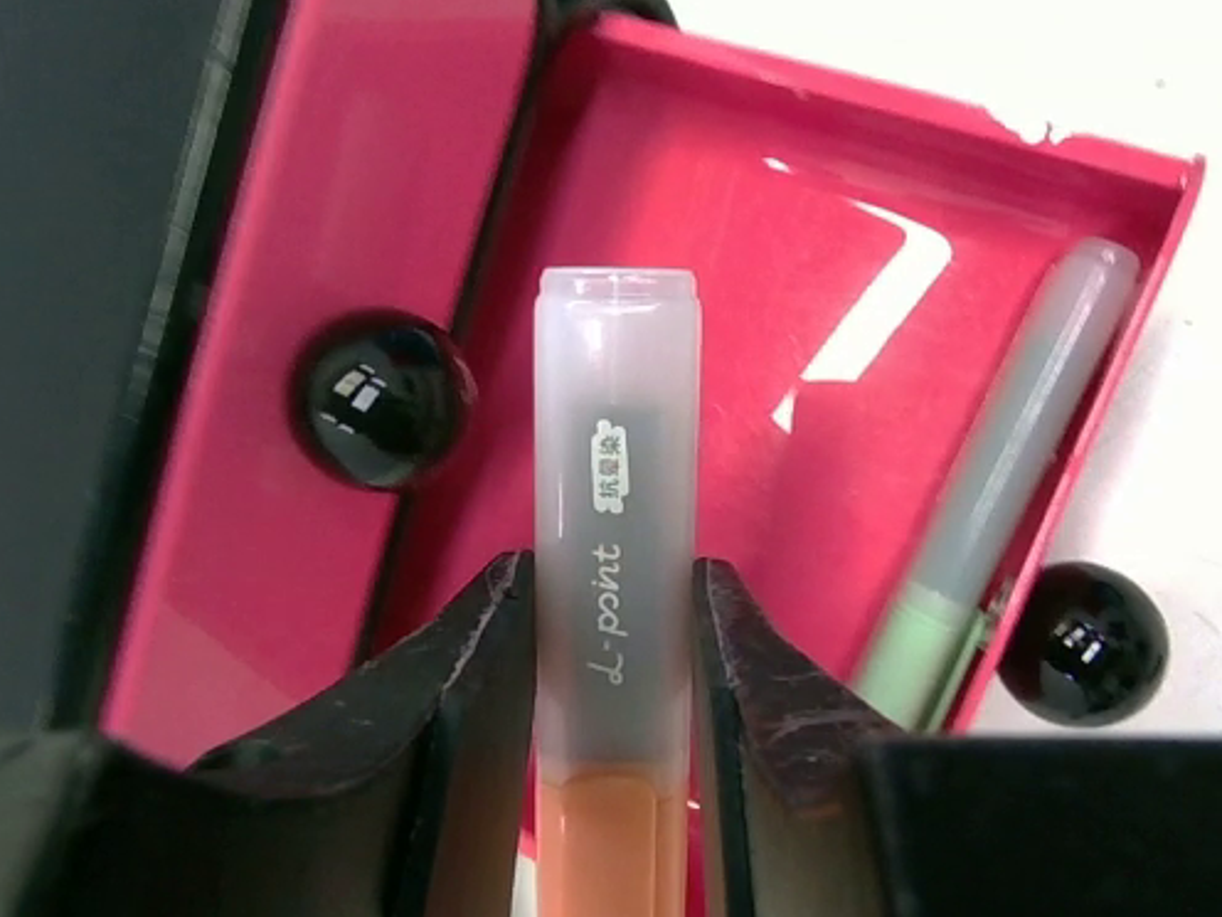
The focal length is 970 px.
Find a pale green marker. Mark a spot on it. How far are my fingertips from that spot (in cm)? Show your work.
Where the fingertips would meet: pixel (617, 581), depth ≈ 14.9 cm
Pale green marker: pixel (925, 647), depth ≈ 18.2 cm
Forward = object depth − fingertip depth = 18.2 − 14.9 = 3.3 cm
Right of the fingertips ≈ 5.7 cm
Down from the fingertips ≈ 1.6 cm
Total distance = √(forward² + right² + down²) = √(3.3² + 5.7² + 1.6²) = 6.8 cm
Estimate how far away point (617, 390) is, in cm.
13.3
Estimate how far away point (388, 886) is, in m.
0.068
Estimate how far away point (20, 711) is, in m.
0.153
